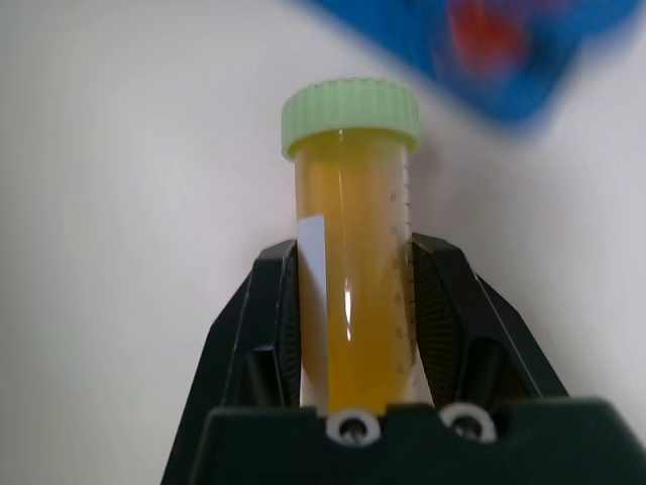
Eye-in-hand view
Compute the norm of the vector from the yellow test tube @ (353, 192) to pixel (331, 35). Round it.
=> 9 centimetres
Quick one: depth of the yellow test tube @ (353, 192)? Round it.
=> 8 centimetres
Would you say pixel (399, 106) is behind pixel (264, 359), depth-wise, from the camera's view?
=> Yes
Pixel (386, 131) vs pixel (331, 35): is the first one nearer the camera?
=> Yes
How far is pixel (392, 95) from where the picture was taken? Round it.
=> 9 centimetres
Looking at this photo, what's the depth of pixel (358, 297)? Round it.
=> 8 centimetres
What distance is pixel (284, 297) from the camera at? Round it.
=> 7 centimetres
